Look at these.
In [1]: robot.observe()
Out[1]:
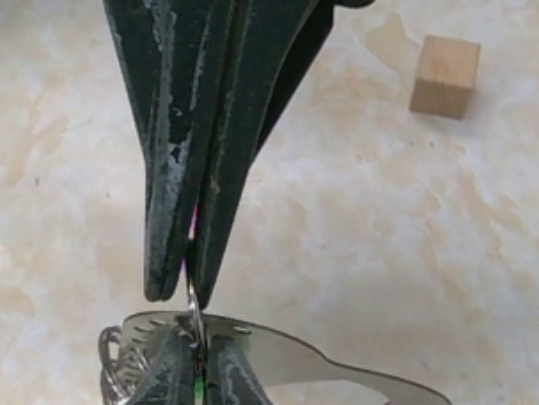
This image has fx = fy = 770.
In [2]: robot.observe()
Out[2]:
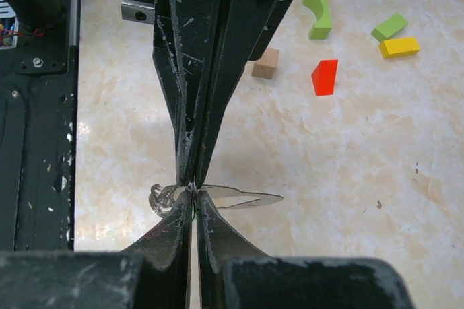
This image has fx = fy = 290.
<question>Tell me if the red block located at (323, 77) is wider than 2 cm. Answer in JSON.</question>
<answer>{"result": true}</answer>
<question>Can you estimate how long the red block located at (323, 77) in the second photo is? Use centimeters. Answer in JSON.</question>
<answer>{"result_cm": 4.9}</answer>
